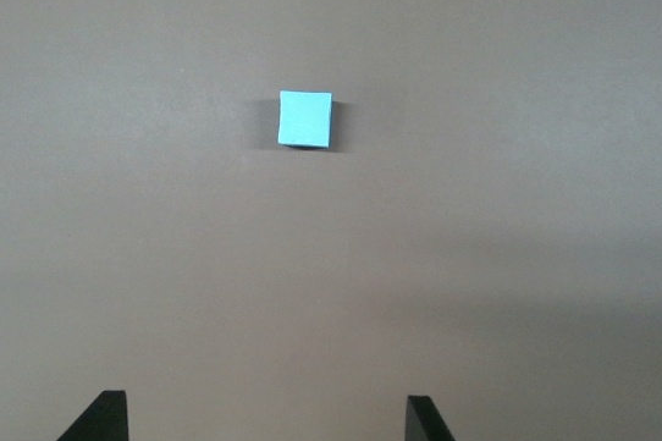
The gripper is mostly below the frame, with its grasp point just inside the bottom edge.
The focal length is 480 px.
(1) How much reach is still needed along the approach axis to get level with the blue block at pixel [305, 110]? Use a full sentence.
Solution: In the pointing direction, the distance still to close between the jaws and the blue block at pixel [305, 110] is 391 millimetres.
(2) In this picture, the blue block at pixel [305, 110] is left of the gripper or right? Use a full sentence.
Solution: With the gripper as reference, the blue block at pixel [305, 110] sits to the right.
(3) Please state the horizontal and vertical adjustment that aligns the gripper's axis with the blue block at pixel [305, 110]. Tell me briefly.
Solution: Move the gripper 20 millimetres right and 180 millimetres up.
